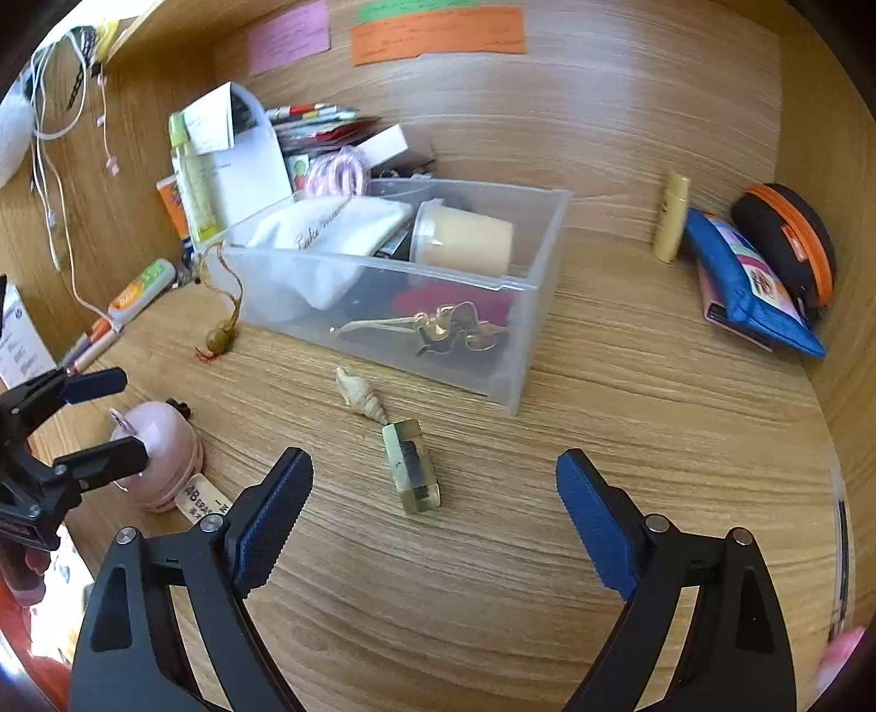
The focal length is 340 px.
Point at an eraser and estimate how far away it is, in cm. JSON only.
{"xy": [203, 501], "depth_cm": 12.9}
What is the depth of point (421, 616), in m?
0.10
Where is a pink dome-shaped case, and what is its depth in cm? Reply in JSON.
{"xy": [159, 449], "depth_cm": 12.5}
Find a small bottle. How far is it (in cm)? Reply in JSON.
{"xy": [671, 219], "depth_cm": 26.0}
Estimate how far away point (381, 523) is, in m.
0.13
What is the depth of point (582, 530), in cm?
8.4
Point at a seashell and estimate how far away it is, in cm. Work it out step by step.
Position in the image: (359, 395)
Endpoints: (342, 367), (375, 421)
Apparent span = sqrt((375 - 342)^2 + (421 - 367)^2) = 63 px
Actual span ≈ 3.5 cm
Depth = focal length * actual span / apparent span = 340 * 3.5 / 63 = 18.9 cm
